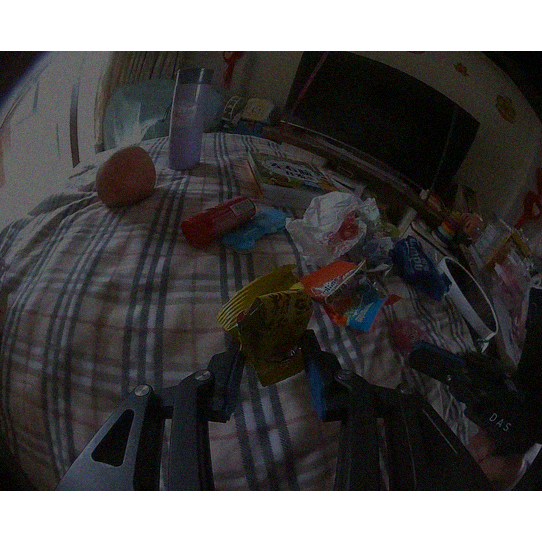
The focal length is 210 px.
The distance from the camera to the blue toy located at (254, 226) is nine inches.
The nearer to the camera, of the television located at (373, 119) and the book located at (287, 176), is the book.
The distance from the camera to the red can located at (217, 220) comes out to eight inches.
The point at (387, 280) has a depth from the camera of nine inches.
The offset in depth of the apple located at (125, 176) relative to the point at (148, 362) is three inches.
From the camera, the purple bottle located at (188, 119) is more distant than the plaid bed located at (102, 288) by four inches.
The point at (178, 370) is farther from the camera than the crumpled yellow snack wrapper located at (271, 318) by one inch.
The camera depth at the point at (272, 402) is five inches.
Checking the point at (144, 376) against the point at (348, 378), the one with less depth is the point at (348, 378).
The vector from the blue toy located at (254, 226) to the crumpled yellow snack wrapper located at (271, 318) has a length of six inches.
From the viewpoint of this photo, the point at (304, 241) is eight inches away.
